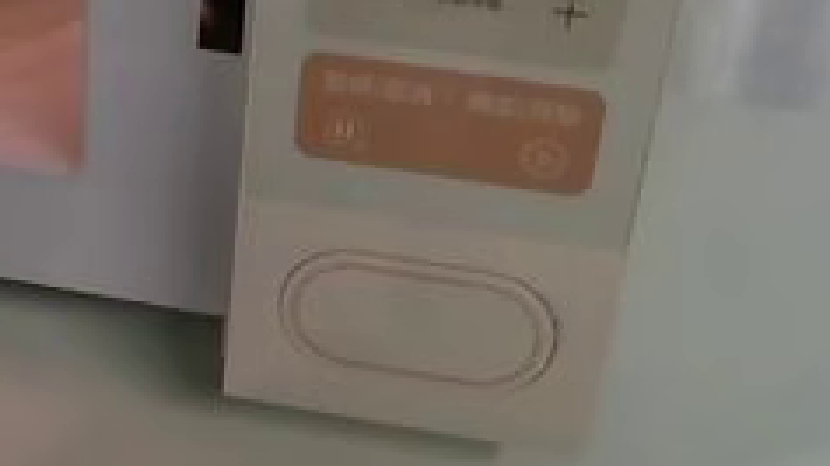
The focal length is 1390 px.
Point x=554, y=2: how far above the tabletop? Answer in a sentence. Its height is 11.9 centimeters.
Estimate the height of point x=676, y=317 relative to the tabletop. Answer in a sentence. Its height is 0.0 centimeters.
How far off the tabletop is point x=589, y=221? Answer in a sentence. It's 7.4 centimeters up.
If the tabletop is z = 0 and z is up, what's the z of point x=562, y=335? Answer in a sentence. It's 4.6 centimeters up.
